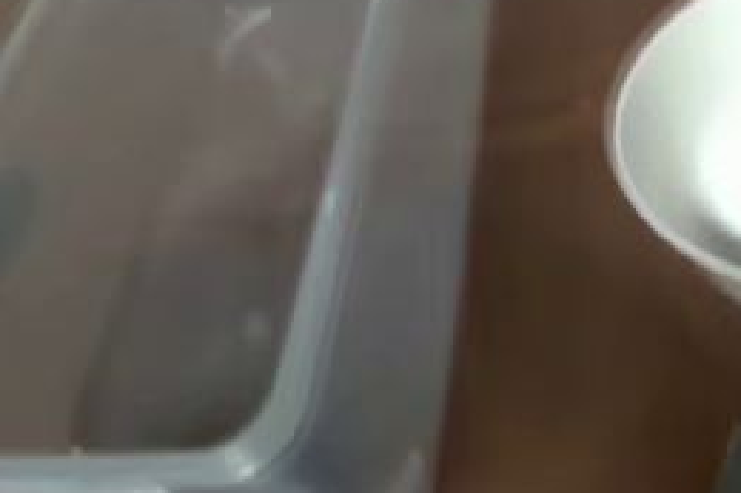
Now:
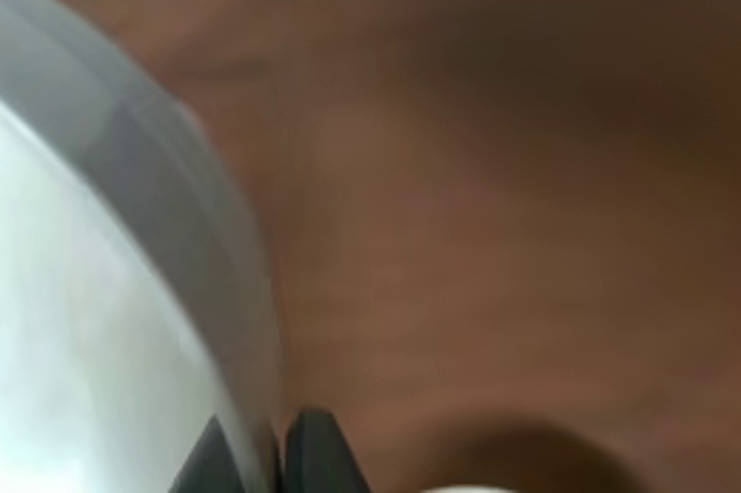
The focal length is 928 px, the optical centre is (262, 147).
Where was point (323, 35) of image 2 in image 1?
out of view
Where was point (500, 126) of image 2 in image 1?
out of view
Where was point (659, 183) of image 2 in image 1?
out of view
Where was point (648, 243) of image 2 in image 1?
out of view
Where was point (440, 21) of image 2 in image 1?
out of view
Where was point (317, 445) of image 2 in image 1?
on the gripper
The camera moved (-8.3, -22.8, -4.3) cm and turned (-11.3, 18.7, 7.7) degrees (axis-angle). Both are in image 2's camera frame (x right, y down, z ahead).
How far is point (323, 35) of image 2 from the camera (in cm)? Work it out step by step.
In image 1: out of view, so can't triangulate
Depth by eye ≈ 48.7 cm
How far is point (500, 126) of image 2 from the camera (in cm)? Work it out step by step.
In image 1: out of view, so can't triangulate
Depth by eye ≈ 43.3 cm
